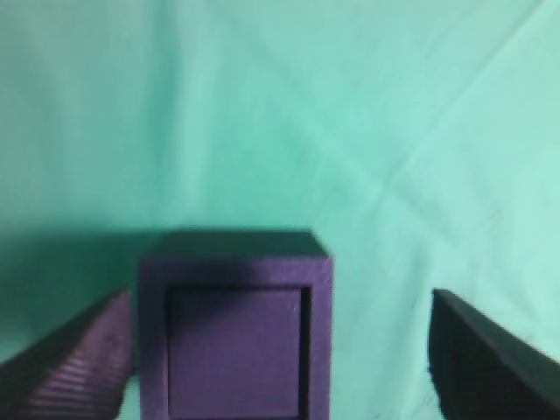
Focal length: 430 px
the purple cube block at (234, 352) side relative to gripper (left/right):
Left.
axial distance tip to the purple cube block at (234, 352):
4 centimeters.
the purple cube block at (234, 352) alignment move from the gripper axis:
2 centimeters left / 6 centimeters down.
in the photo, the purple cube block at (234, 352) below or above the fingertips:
Below.
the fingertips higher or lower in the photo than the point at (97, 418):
Higher.
